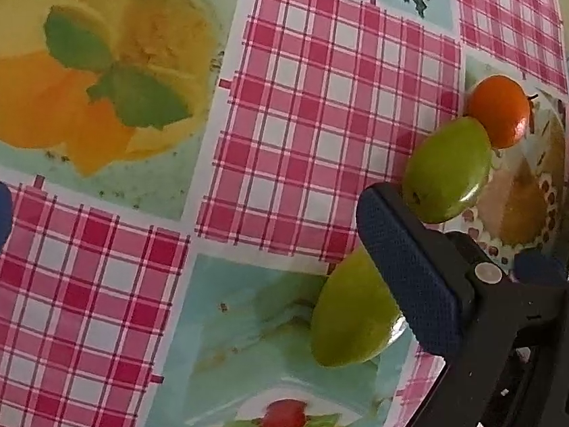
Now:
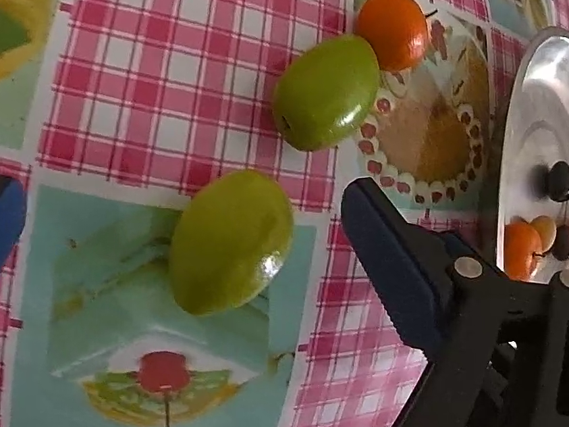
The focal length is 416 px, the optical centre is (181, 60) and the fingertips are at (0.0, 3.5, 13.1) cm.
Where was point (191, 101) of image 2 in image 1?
[334, 176]
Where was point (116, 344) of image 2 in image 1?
[248, 395]
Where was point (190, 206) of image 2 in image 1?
[332, 273]
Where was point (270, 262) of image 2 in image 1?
[399, 324]
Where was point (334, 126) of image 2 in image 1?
[458, 201]
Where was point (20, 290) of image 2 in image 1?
[166, 349]
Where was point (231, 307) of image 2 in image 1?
[361, 361]
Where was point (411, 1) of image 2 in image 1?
[517, 85]
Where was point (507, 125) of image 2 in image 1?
out of view
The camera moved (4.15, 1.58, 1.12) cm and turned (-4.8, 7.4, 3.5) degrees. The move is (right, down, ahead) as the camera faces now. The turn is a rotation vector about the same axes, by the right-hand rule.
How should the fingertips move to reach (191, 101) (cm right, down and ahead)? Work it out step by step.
Match in image 1: (334, 176)
Lens distortion: too large to triangulate
Estimated depth ≈ 15.9 cm
Right of the camera = (x − centre x) × depth / focal length = (191 − 181) × 15.9 / 416 = 0.4 cm
Down from the camera = (y − centre y) × depth / focal length = (101 − 60) × 15.9 / 416 = 1.6 cm
Offset = (right, down, depth) − fingertips = (0.4, 1.6, 15.9) − (0.0, 3.5, 13.1) = (0.4, -1.9, 2.8) cm
Would the fingertips close on that exact spot? no
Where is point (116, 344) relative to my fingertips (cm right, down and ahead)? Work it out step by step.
Match in image 1: (248, 395)
Lens distortion: too large to triangulate
Estimated depth ≈ 12.7 cm
Right of the camera ≈ -2.4 cm
Down from the camera ≈ 10.5 cm
Offset = (right, down, depth) − fingertips = (-2.4, 10.5, 12.7) − (0.0, 3.5, 13.1) = (-2.4, 7.0, -0.4) cm
Would the fingertips close on that exact spot? no
